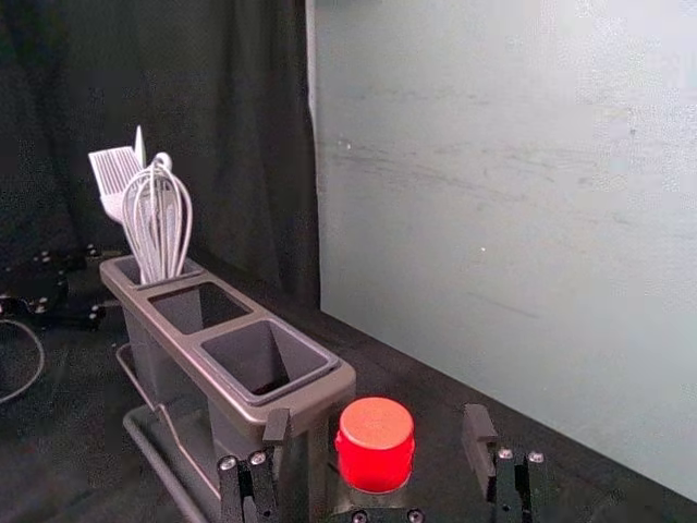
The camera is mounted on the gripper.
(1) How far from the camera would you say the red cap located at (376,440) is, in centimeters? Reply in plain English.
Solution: The z-distance from the camera to the red cap located at (376,440) is 15.9 centimeters.
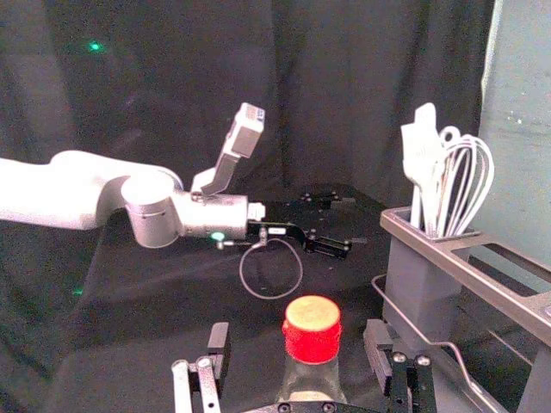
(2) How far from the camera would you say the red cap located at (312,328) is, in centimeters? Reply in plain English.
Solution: The z-distance from the camera to the red cap located at (312,328) is 17.0 centimeters.
